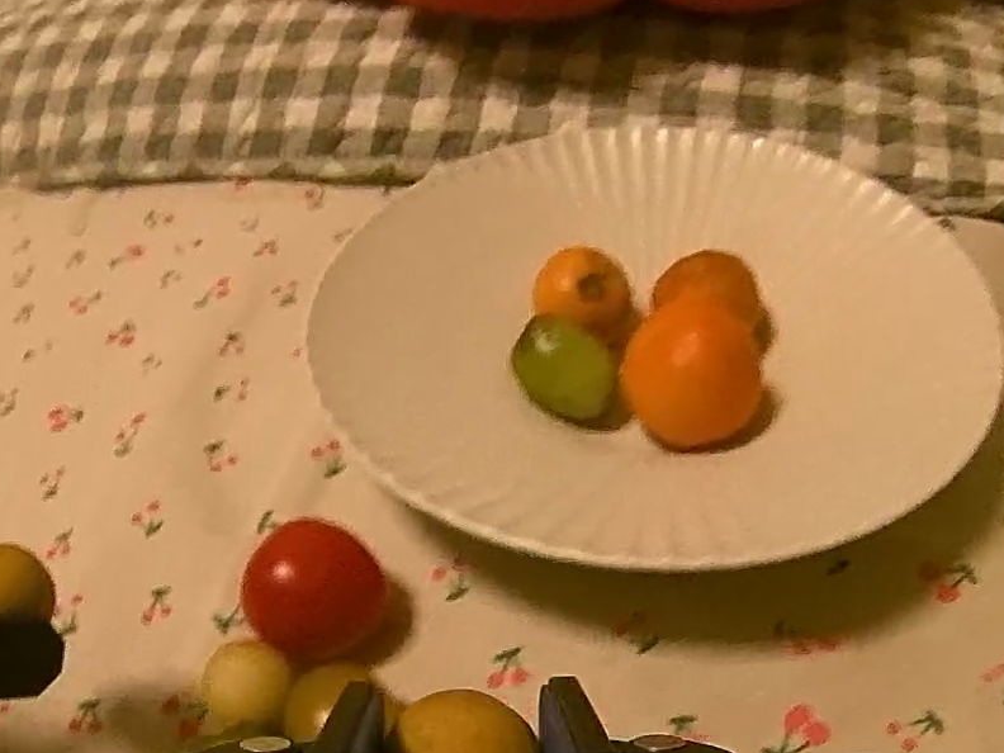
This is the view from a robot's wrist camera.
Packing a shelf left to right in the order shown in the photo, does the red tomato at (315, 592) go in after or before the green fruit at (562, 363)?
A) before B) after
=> A)
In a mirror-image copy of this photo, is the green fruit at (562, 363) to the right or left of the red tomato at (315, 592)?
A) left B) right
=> A)
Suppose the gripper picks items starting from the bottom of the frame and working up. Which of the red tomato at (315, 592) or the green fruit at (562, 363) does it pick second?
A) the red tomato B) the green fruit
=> B)
